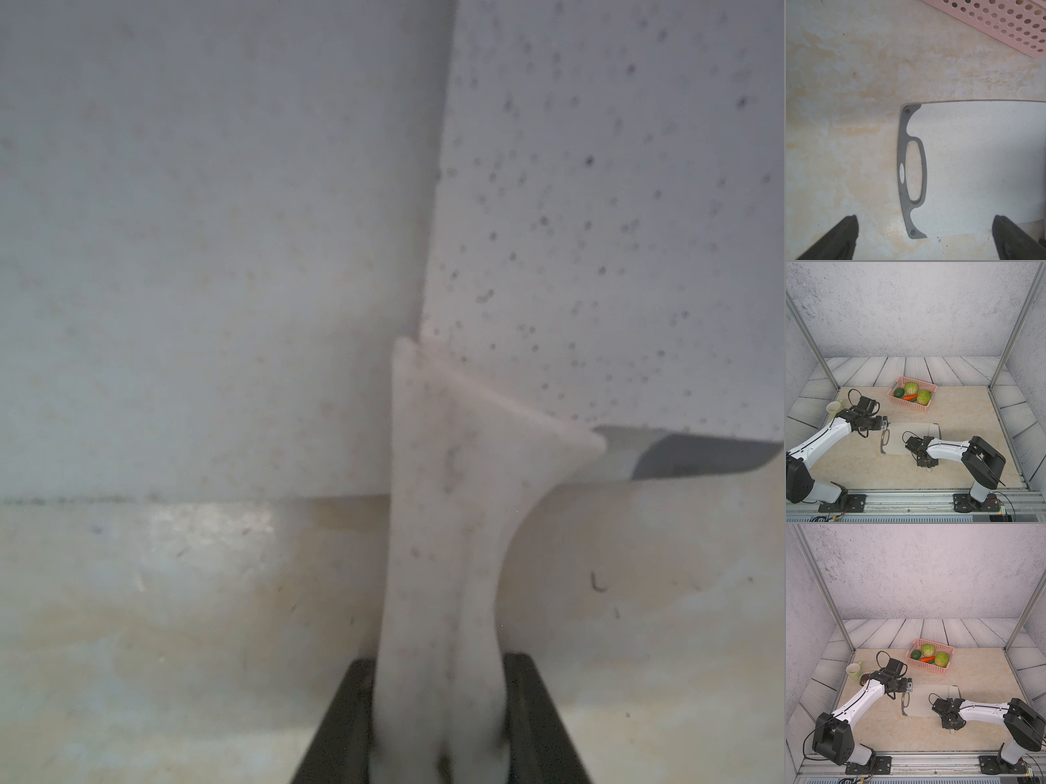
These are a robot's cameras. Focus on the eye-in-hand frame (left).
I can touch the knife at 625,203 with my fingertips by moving 2.7 centimeters right, 8.4 centimeters up and 0.7 centimeters forward.
